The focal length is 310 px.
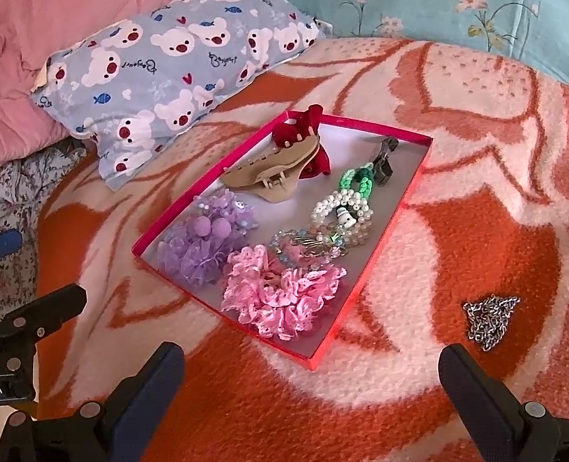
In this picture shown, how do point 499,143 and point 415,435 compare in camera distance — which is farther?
point 499,143

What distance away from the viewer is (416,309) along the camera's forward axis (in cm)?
21.6

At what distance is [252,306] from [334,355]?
0.225 feet

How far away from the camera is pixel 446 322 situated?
0.206m

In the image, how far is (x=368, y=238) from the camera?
260mm

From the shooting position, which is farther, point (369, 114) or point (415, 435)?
point (369, 114)

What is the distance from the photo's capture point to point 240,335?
0.749ft

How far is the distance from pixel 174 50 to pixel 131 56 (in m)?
0.073

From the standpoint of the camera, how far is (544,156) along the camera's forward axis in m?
0.291

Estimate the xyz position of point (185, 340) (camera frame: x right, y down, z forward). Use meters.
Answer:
(-0.083, 0.089, 0.231)

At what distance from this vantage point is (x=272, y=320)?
0.663 feet

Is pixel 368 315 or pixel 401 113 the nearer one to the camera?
pixel 368 315

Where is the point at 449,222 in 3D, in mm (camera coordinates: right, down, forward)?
(157, -11, 263)

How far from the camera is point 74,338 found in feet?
0.908

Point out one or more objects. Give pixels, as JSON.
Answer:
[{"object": "silver chain", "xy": [490, 319]}]

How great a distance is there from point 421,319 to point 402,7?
21.55 inches

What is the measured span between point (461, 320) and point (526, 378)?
2.89 inches

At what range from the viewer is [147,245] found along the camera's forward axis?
29.6 centimetres
